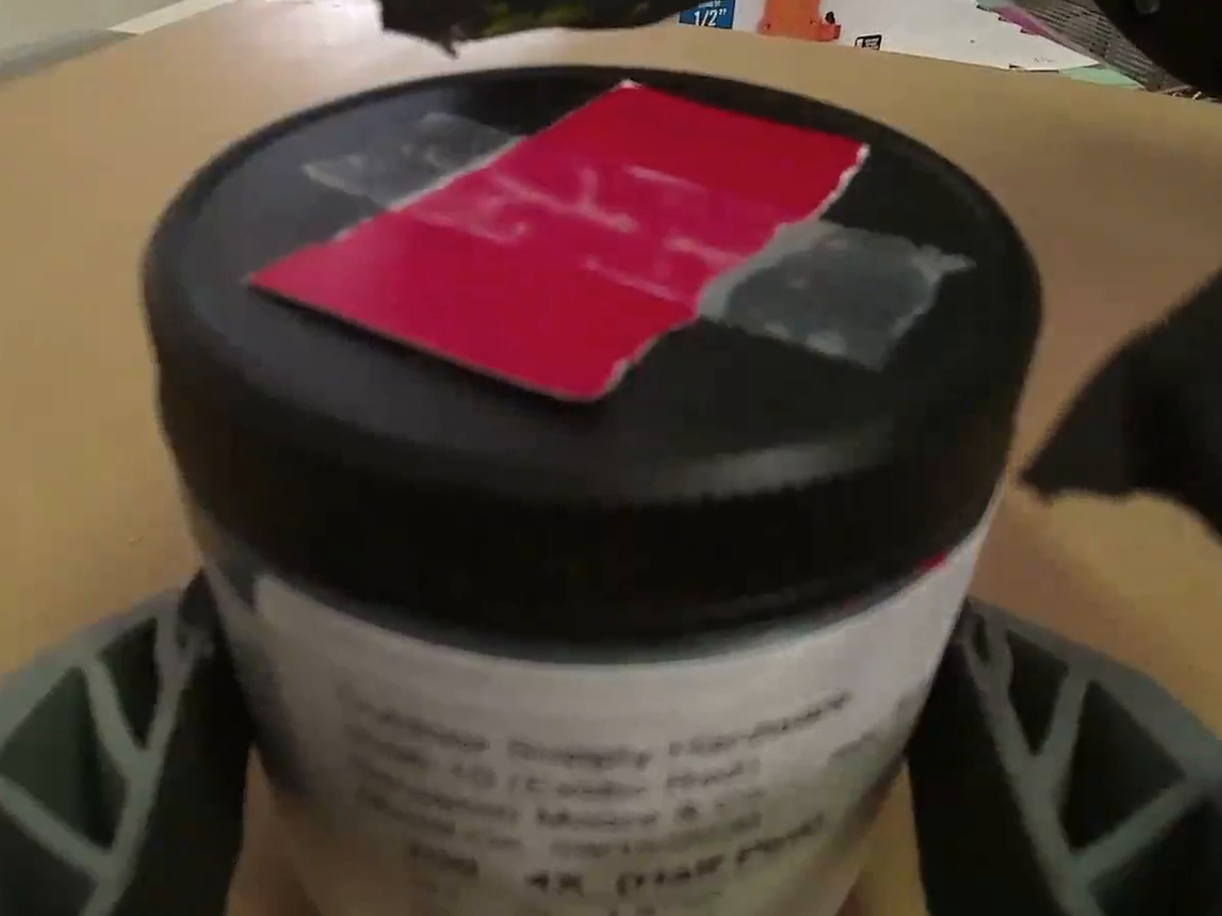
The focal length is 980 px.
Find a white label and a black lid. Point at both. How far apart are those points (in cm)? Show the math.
White label: at (552, 847), depth ≈ 7.3 cm
Black lid: at (758, 478), depth ≈ 5.8 cm
Offset across the image ≈ 3.3 cm
Depth offset = 7.3 - 5.8 = 1.5 cm
Total distance = √(offset across the image² + depth offset²) = √(3.3² + 1.5²) = 3.6 cm
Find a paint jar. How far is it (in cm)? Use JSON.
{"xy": [587, 652], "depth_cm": 6.3}
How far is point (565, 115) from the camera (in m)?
0.10
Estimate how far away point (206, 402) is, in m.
0.06
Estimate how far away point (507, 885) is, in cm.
7.6
